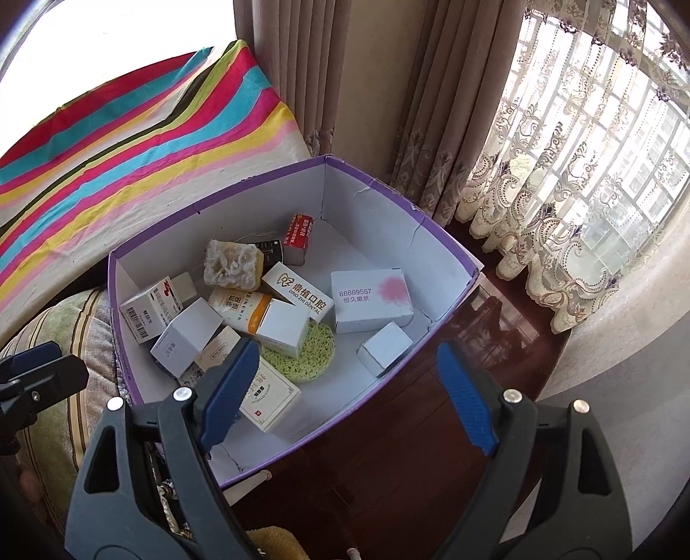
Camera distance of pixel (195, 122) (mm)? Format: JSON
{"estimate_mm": 384}
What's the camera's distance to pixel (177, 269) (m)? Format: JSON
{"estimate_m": 0.273}
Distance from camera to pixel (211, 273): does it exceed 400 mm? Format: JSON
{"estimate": false}
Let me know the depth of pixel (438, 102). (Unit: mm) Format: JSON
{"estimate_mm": 690}
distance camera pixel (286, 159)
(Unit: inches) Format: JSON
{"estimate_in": 12.6}
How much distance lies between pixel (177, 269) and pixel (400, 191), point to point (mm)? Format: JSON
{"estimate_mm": 922}
